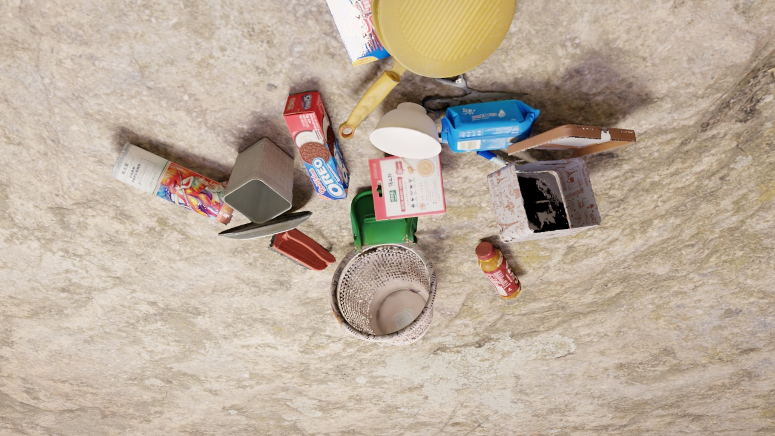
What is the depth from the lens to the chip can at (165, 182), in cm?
100.3
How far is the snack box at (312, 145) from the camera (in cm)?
96.5
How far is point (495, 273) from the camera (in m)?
1.207
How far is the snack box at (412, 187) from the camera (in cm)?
99.9
